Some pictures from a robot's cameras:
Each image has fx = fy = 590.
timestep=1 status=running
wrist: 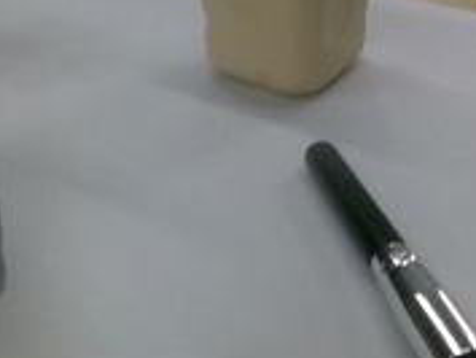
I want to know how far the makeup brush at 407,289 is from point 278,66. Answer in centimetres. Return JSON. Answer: {"result_cm": 16.0}
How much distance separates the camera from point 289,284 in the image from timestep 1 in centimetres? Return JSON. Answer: {"result_cm": 23.0}
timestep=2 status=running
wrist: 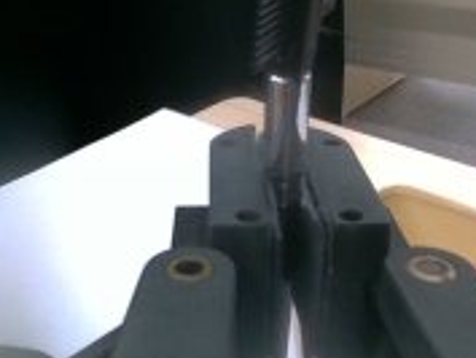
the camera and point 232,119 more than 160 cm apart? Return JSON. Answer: {"result": false}
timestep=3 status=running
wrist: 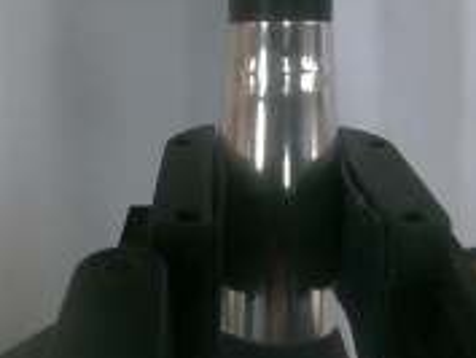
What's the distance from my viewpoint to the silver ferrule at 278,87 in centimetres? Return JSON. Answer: {"result_cm": 7.5}
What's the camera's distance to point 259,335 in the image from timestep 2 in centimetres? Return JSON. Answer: {"result_cm": 8.2}
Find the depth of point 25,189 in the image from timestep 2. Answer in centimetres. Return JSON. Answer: {"result_cm": 54.5}
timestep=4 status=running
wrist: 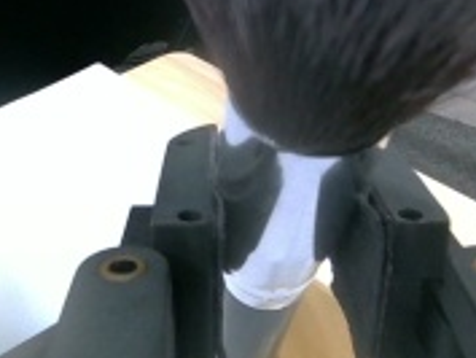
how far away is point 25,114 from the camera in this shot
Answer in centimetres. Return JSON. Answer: {"result_cm": 54.8}
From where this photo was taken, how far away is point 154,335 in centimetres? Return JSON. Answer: {"result_cm": 6.0}
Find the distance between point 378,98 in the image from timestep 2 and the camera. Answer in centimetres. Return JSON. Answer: {"result_cm": 202.7}
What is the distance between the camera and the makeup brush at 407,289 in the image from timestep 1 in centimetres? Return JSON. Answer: {"result_cm": 20.6}
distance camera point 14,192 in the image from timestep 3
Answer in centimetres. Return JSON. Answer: {"result_cm": 15.8}
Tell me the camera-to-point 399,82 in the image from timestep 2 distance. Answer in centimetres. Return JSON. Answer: {"result_cm": 209.7}
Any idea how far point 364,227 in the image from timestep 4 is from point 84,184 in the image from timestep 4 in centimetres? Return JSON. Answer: {"result_cm": 40.2}
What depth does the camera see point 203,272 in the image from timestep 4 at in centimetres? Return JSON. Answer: {"result_cm": 7.8}
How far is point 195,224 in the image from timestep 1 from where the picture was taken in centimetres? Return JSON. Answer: {"result_cm": 25.8}
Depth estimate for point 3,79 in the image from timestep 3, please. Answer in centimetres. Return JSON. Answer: {"result_cm": 15.5}
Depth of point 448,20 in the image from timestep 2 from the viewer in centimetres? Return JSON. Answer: {"result_cm": 151.5}
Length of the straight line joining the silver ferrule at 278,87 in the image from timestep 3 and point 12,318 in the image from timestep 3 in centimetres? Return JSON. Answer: {"result_cm": 12.2}
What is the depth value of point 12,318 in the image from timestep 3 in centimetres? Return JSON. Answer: {"result_cm": 16.3}
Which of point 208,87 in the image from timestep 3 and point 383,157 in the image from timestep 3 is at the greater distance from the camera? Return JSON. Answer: {"result": "point 208,87 in the image from timestep 3"}
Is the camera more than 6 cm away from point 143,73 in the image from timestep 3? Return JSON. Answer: {"result": true}
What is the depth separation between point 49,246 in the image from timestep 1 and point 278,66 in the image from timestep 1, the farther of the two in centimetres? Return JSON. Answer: {"result_cm": 7.3}
